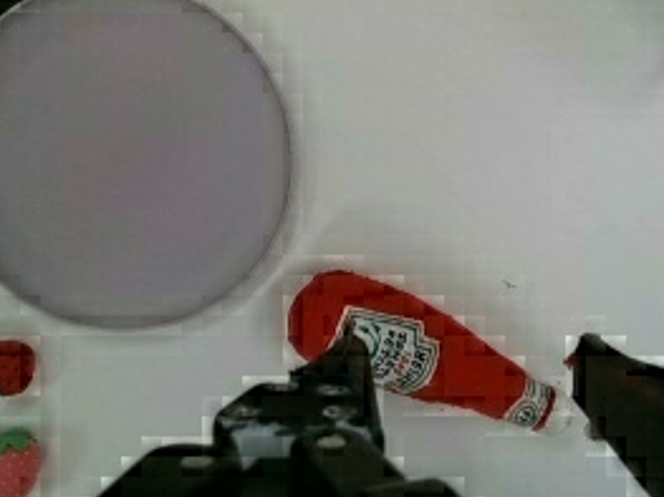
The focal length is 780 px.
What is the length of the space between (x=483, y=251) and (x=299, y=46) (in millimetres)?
199

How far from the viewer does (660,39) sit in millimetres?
577

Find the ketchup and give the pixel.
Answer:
[422,359]

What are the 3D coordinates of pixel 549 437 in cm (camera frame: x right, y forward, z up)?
(15.9, 57.8, -13.9)

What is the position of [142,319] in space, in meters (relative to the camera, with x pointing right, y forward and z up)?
(-0.135, 0.557, -0.050)

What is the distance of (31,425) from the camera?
55.8 cm

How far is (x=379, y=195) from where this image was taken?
563 millimetres

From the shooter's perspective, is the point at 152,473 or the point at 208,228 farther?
the point at 208,228

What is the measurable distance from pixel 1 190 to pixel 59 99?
74mm

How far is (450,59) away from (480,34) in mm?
29

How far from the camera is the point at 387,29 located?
56.3cm

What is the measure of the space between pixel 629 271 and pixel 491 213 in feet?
0.364

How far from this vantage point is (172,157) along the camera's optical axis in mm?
549

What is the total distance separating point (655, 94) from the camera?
0.576 metres

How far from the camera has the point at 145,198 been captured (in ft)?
1.807

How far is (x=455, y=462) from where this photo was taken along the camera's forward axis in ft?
1.887

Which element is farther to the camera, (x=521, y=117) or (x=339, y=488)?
(x=521, y=117)

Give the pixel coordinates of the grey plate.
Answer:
(117, 152)

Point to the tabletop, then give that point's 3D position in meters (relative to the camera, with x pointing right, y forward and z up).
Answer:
(561, 160), at (0.168, 0.571, 0.065)
